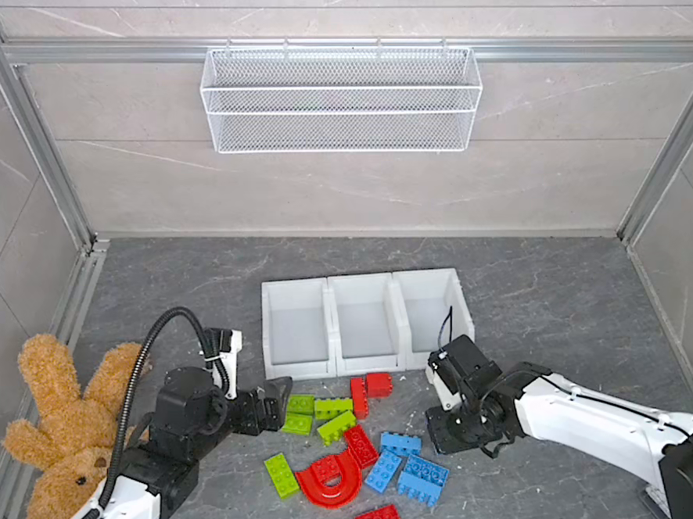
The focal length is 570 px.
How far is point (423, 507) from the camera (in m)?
0.864
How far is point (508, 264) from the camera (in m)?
1.187
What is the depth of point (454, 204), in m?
1.221
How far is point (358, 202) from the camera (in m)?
1.201
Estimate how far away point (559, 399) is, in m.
0.599
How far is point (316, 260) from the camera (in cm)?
119.1
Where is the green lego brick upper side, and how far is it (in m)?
(321, 409), 0.944 m
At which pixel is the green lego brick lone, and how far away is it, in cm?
(281, 477), 87.6 cm
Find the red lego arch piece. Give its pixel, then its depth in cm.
(332, 484), 88.7 cm
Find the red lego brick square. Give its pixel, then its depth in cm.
(378, 385), 98.1 cm
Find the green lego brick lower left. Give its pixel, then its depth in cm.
(299, 424), 94.5 cm
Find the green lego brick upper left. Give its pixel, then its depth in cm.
(305, 403), 97.5 cm
